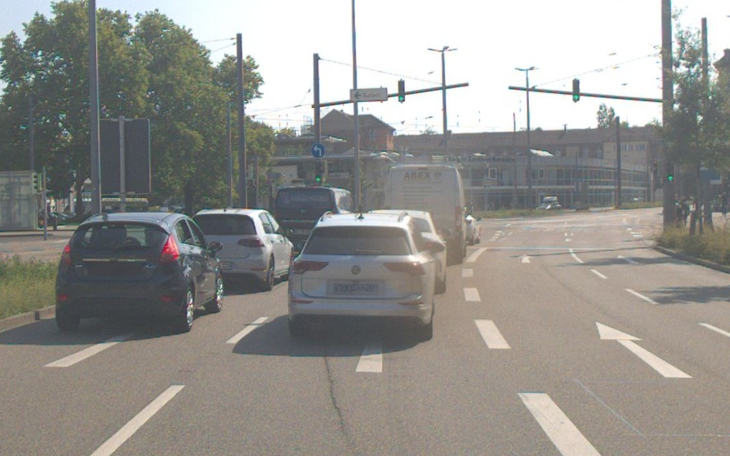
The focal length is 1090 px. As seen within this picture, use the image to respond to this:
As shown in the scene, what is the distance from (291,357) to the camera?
11.2 metres

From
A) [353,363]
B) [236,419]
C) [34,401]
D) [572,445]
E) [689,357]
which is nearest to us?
[572,445]

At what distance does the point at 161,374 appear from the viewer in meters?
10.0

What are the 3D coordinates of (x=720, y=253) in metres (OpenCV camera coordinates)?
(8.76, 0.60, 27.39)

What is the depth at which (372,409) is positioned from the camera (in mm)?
8337

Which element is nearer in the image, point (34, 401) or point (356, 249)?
point (34, 401)

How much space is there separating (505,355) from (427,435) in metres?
4.26

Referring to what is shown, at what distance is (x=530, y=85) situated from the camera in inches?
1717

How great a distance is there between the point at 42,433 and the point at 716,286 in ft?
55.4

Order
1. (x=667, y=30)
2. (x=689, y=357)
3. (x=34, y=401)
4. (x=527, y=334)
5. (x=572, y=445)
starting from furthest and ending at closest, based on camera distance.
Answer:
(x=667, y=30)
(x=527, y=334)
(x=689, y=357)
(x=34, y=401)
(x=572, y=445)

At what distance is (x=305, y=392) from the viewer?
8.95 metres

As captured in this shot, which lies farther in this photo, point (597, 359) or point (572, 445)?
point (597, 359)

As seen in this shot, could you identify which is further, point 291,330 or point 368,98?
point 368,98

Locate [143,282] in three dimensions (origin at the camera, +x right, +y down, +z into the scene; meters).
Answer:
(-2.65, 0.63, 12.93)

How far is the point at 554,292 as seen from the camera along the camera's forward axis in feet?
64.9

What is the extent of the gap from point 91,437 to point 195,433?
2.28 ft

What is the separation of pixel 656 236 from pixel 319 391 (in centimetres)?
3340

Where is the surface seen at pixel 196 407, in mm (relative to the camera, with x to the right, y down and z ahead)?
(-1290, 1313, 8324)

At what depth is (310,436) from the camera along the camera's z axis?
23.7ft

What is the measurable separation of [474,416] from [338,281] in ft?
14.3

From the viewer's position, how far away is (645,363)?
11.2 meters

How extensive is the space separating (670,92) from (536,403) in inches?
1134

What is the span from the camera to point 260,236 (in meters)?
19.5
